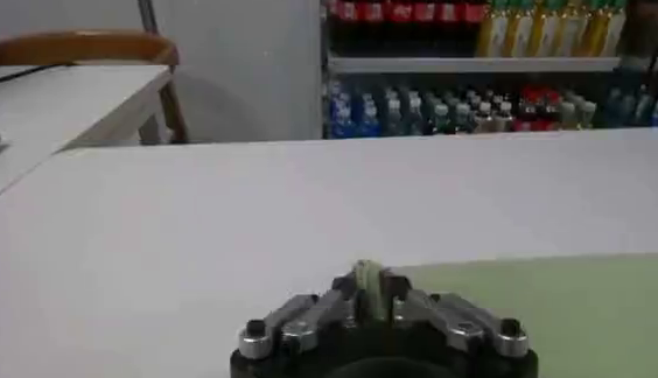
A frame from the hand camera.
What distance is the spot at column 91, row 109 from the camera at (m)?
0.516 meters
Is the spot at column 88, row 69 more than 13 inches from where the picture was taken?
yes
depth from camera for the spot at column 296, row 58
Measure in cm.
161.1 centimeters
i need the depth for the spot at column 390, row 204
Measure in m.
0.299 meters
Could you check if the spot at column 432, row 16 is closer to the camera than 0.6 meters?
no
